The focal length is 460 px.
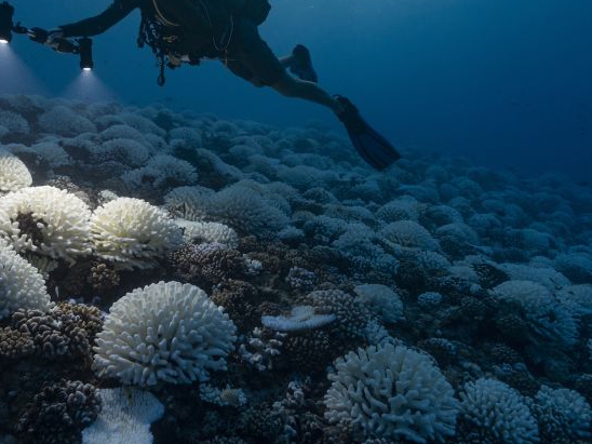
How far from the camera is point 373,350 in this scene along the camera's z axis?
4620 mm

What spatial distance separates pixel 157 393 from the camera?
3.94 m

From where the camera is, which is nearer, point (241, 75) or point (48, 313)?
point (48, 313)

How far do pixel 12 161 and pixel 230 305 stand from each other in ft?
13.2

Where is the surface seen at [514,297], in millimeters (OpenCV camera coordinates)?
(3001, 984, 6854)

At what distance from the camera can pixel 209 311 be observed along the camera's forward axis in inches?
167

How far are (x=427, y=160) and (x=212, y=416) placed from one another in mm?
22904

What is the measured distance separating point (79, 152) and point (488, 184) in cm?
1979

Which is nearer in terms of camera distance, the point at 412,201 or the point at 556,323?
the point at 556,323

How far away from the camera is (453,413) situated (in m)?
4.49

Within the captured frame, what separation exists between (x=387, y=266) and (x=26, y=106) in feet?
32.2

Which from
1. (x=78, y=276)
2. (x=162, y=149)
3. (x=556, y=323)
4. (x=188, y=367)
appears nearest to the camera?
(x=188, y=367)

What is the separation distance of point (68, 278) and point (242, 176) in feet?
18.4

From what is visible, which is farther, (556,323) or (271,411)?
(556,323)

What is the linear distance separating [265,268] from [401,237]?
4.09m

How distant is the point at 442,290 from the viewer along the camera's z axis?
6.93 m

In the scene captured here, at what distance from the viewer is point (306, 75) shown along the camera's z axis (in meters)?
11.1

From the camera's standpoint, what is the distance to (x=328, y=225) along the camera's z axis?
7.60m

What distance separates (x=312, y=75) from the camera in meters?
11.0

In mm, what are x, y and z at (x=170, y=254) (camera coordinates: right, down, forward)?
(-1541, 357, 5464)

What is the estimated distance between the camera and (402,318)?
19.5 feet

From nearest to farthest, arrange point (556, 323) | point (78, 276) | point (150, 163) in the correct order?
point (78, 276), point (556, 323), point (150, 163)

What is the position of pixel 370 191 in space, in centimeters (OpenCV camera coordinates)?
(209, -98, 1358)
